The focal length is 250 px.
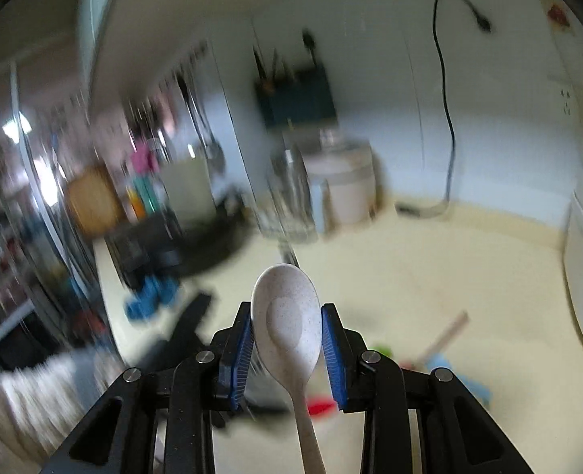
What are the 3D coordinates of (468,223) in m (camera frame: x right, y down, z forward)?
(0.425, -0.038, 0.485)

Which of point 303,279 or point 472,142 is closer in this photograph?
point 303,279

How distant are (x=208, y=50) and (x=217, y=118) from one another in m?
0.223

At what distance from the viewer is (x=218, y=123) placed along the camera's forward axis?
67.8 cm

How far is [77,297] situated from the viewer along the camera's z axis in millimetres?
1056

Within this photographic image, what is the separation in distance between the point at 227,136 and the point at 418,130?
0.523 metres

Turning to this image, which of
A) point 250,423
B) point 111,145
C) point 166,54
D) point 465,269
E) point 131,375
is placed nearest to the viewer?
point 131,375

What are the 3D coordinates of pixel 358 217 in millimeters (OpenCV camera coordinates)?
(157, -48, 570)

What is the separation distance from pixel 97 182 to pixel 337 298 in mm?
1391

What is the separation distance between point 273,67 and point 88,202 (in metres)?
1.187

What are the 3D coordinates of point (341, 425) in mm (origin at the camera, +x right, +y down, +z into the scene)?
(57, 206, 213)

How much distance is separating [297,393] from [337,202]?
0.492 meters

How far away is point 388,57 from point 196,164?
0.531m

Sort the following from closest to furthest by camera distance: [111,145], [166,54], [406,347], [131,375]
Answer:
[131,375]
[406,347]
[166,54]
[111,145]

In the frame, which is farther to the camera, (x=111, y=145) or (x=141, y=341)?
(x=111, y=145)

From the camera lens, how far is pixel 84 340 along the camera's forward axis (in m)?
1.042

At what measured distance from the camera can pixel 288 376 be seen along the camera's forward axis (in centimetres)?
9.6

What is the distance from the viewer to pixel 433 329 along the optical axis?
11.50 inches

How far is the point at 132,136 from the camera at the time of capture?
112.3 cm

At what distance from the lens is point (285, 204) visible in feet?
2.132

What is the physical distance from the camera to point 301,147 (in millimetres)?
748

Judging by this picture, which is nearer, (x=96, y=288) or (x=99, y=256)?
(x=99, y=256)

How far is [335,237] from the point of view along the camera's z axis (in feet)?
1.886
